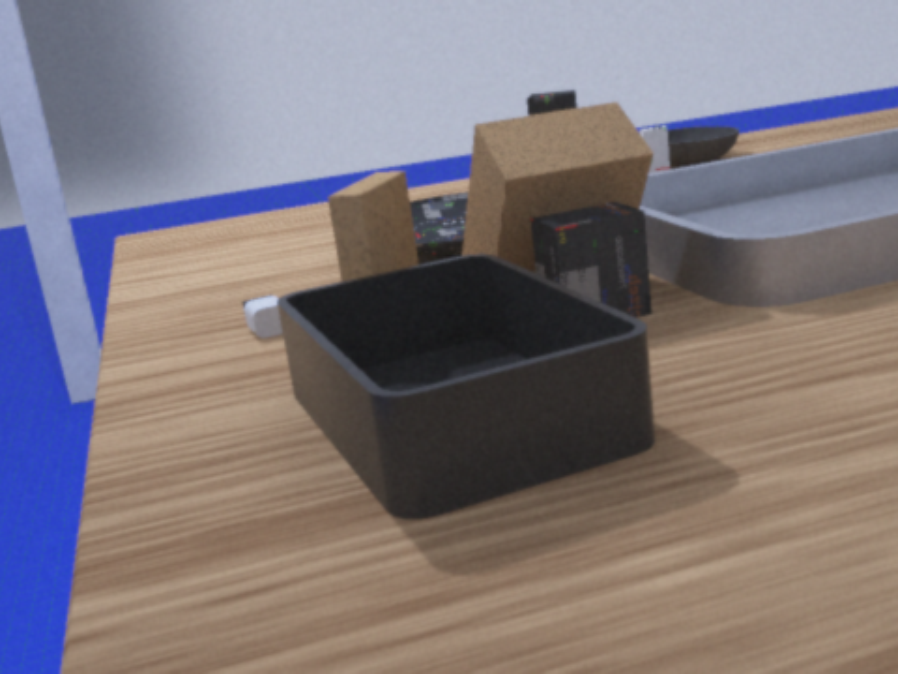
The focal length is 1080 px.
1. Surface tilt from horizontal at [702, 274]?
approximately 90 degrees
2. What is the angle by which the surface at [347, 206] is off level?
approximately 89 degrees
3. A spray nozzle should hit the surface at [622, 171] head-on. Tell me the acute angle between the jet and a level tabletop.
approximately 32 degrees
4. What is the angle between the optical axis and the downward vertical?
approximately 72 degrees
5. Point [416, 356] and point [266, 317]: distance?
approximately 4.6 inches
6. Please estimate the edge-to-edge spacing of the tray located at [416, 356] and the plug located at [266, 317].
approximately 3.8 inches
